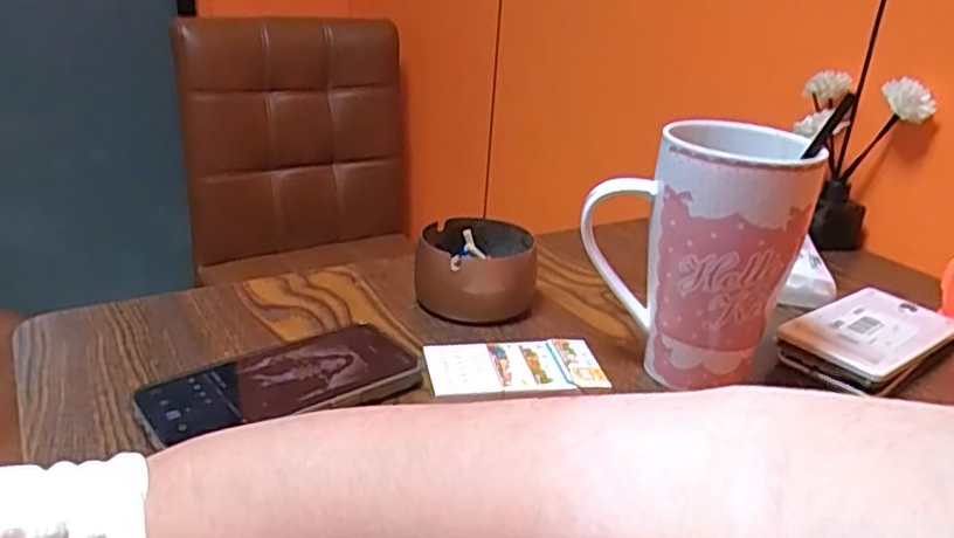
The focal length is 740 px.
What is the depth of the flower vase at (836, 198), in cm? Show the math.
Edge pixels: (914, 79), (818, 249)
Physical size ≈ 18.2 cm
Apparent size = √((914 - 818)² + (249 - 79)²) = 195 px
Depth = focal length · physical size / apparent size = 740 · 18.2 / 195 = 69.1 cm
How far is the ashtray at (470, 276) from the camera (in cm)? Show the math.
Edge pixels: (413, 270), (537, 270)
Physical size ≈ 9.1 cm
Apparent size = 537 - 413 = 124 px
Depth = focal length · physical size / apparent size = 740 · 9.1 / 124 = 54.3 cm
